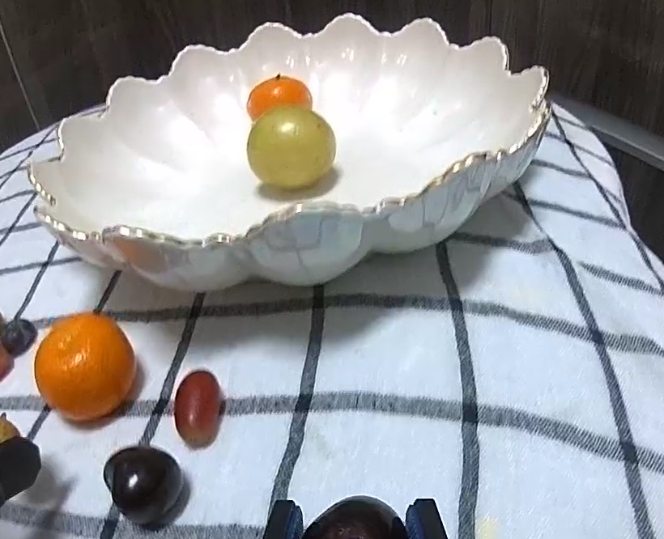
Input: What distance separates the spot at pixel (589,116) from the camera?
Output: Seen from the camera, the spot at pixel (589,116) lies at a depth of 49.2 centimetres.
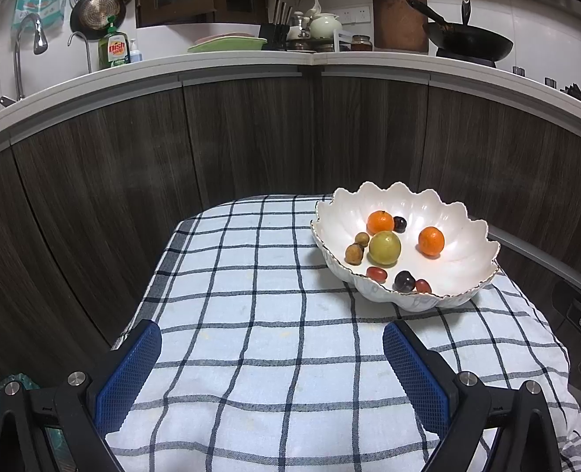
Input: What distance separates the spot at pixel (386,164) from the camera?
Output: Seen from the camera, the spot at pixel (386,164) lies at a depth of 72.8 centimetres.
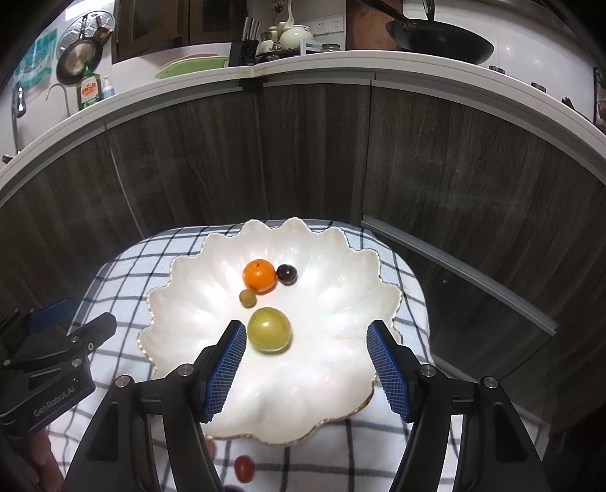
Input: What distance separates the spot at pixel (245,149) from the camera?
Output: Seen from the camera, the spot at pixel (245,149) lies at a depth of 64.6 centimetres.
